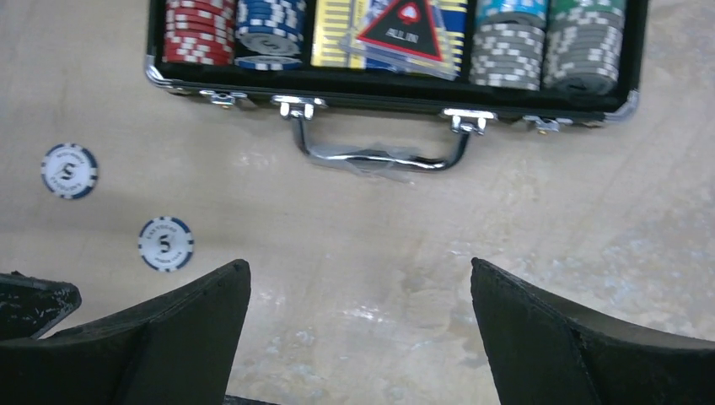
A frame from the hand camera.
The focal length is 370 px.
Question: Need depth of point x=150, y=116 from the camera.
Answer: about 25.9 cm

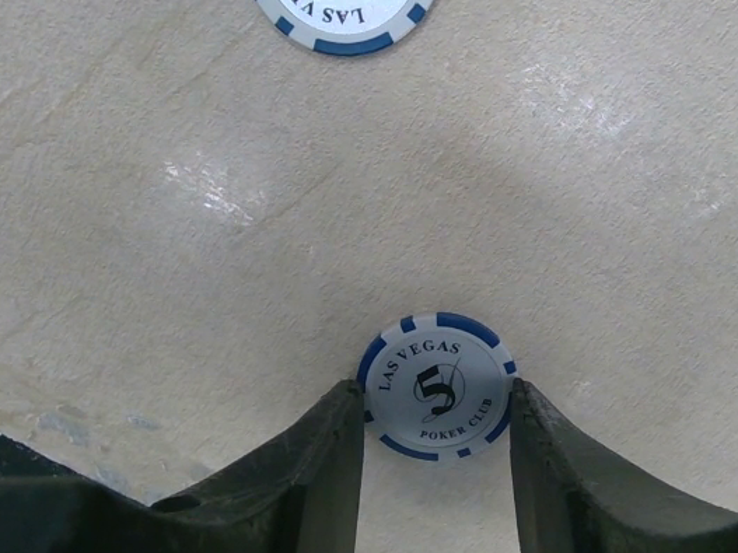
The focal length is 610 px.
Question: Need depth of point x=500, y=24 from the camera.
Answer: about 12.2 cm

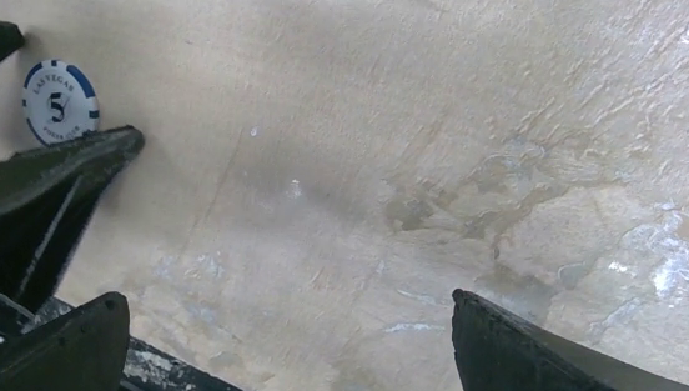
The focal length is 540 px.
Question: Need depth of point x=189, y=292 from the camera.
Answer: about 22.8 cm

